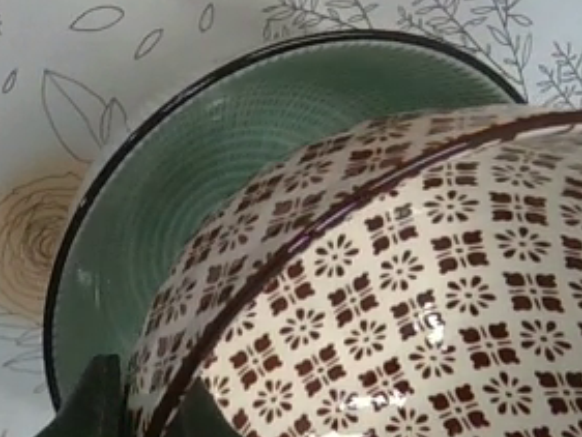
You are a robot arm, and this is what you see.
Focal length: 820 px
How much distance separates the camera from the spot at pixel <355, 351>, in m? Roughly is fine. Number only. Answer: 0.19
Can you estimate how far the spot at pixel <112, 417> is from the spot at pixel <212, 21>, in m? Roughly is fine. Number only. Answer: 0.11
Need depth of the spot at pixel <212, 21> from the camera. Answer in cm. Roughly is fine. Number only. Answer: 19
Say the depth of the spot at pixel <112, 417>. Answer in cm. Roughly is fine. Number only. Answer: 11
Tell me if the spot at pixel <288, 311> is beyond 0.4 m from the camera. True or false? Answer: false
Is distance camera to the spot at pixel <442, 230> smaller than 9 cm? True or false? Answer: false
